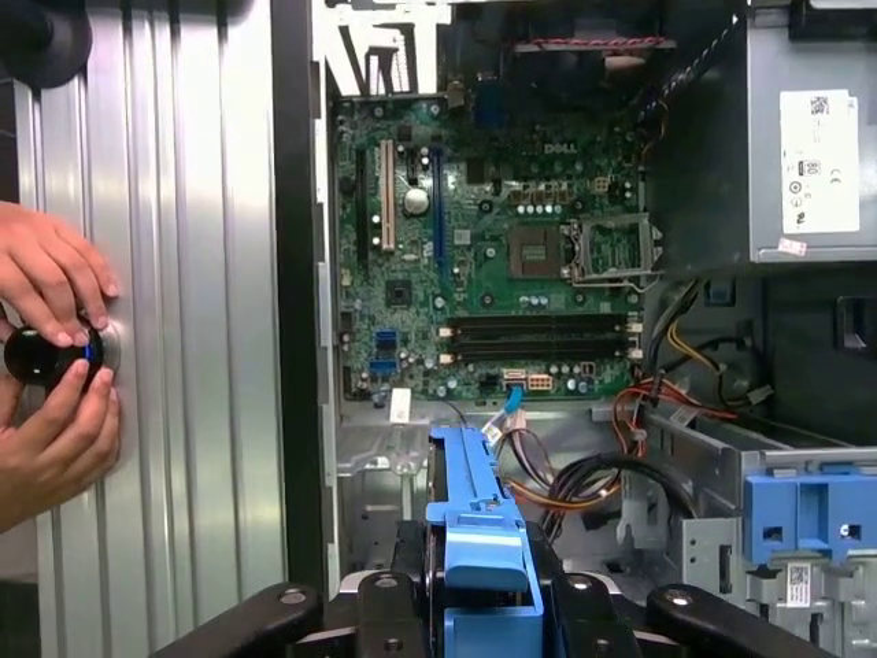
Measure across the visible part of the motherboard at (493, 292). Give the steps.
Real size ≈ 22.3 cm
Opposite edges: (493, 122), (493, 398)
Size in the image = 398 - 122 = 276 px
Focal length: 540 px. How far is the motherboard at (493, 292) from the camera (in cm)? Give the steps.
Depth = focal length × real size / size in the image = 540 × 22.3 / 276 = 43.6 cm
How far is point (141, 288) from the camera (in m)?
0.458
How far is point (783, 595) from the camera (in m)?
0.299
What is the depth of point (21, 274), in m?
0.402
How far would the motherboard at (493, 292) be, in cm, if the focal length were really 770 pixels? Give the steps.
Depth = focal length × real size / size in the image = 770 × 22.3 / 276 = 62.2 cm
